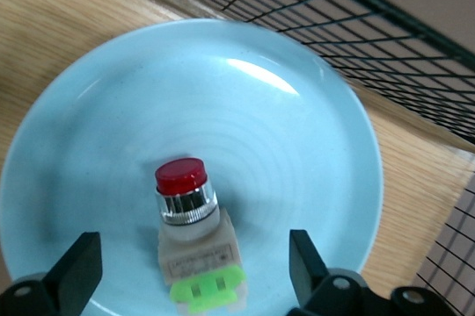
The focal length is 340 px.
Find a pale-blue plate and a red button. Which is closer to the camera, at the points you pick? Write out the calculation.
Pale-blue plate: pixel (278, 126), depth ≈ 17.8 cm
Red button: pixel (190, 230), depth ≈ 15.7 cm
Comparison: 15.7 < 17.8
Answer: red button
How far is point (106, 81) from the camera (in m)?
0.155
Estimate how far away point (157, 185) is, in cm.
15.8
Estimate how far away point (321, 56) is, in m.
0.166
